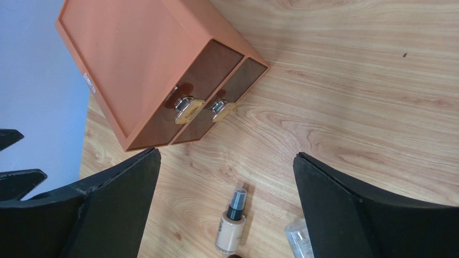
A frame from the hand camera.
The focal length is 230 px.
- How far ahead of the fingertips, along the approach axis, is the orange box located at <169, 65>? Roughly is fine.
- 0.11m
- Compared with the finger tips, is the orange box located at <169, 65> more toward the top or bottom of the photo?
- top
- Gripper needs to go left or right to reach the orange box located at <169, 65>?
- left
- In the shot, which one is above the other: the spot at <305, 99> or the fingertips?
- the spot at <305, 99>
